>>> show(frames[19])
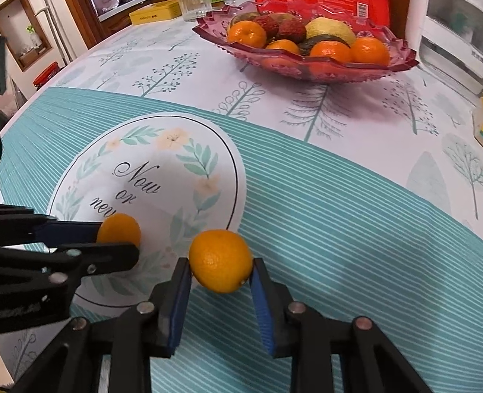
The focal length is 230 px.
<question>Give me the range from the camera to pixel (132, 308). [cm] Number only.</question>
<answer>7.1</answer>
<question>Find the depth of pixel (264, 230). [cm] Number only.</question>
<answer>15.3</answer>
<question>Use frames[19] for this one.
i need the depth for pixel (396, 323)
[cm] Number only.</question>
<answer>11.0</answer>
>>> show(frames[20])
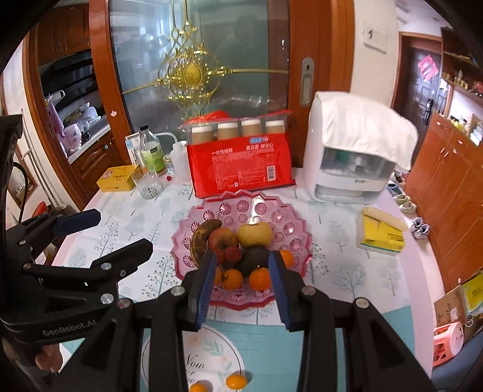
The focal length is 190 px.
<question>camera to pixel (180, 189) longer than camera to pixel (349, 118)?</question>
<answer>Yes.</answer>
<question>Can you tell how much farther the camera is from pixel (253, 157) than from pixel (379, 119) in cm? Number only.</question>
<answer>17.0</answer>
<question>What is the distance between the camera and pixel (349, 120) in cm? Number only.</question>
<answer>31.4</answer>
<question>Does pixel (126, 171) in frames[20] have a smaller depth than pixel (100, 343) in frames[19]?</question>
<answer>No.</answer>
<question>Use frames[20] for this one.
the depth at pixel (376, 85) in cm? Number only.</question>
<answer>36.0</answer>
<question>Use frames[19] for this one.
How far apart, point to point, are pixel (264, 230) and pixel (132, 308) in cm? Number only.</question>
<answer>10.2</answer>
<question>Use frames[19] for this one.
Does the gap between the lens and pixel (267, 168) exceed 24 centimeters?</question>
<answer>No.</answer>
